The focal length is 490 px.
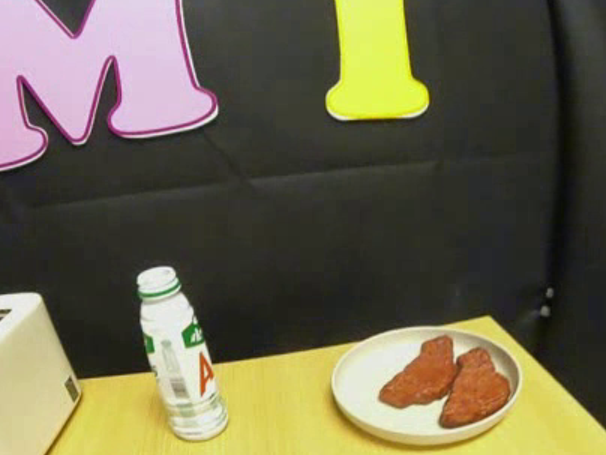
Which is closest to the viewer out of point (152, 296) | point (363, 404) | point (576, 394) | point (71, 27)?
point (152, 296)

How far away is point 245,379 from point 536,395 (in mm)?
349

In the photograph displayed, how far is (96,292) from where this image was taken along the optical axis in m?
0.65

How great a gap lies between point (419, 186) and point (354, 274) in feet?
0.60

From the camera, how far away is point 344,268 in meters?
0.73

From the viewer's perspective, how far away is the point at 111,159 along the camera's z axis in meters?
0.62

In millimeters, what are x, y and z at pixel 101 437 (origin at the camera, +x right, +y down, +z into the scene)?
(-225, 263, 458)

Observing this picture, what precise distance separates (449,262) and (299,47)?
1.474 ft

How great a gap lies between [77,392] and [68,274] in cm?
20.1

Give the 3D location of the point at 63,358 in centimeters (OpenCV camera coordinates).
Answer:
(-29.2, 17.6, 51.8)

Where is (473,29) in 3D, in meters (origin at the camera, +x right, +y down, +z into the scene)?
(0.284, -0.379, 0.711)

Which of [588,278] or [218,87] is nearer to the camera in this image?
[218,87]

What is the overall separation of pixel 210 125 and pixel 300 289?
0.30 metres

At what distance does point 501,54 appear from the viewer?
0.73 m

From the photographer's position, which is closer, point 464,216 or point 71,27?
point 71,27

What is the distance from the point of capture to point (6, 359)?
0.40 m

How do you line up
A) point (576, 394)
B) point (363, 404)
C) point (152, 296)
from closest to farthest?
1. point (152, 296)
2. point (363, 404)
3. point (576, 394)

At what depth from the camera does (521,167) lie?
0.78 m

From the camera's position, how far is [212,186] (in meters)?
0.66

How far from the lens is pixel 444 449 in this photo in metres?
0.41

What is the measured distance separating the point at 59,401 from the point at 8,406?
103mm

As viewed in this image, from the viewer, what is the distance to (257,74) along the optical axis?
2.127ft

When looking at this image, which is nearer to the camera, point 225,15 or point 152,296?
point 152,296
